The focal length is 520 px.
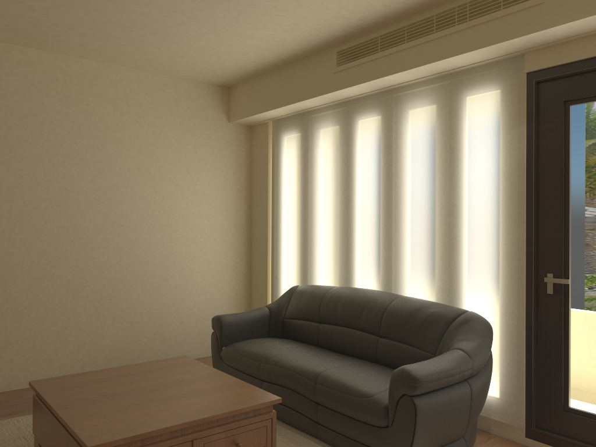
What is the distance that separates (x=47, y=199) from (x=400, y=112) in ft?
10.5

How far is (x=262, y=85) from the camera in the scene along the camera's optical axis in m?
5.32

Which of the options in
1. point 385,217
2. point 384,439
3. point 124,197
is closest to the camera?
point 384,439

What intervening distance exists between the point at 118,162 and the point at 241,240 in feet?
5.33

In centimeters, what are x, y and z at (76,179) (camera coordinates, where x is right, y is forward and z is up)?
(-206, 481, 41)

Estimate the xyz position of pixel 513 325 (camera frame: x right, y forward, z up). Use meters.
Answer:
(1.44, 3.47, -0.69)

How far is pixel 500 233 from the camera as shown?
3.54 metres

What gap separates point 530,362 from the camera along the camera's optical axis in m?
3.39

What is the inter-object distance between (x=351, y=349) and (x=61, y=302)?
269 centimetres

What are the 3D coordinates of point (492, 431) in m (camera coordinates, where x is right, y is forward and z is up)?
(1.35, 3.60, -1.45)

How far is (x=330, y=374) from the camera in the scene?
344 cm

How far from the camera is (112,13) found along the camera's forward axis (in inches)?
150

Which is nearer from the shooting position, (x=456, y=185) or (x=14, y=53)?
(x=456, y=185)

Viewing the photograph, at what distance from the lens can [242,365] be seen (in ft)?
13.6

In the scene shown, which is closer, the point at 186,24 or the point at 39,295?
the point at 186,24

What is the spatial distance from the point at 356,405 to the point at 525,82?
236 cm

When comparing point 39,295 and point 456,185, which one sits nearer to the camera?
point 456,185

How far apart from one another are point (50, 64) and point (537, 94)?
406 centimetres

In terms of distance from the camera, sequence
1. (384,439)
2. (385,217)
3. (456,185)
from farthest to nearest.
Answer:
1. (385,217)
2. (456,185)
3. (384,439)

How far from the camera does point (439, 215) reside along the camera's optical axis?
393 centimetres

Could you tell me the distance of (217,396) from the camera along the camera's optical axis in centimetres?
290

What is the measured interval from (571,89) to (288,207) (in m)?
2.91

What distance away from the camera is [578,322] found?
3213 millimetres
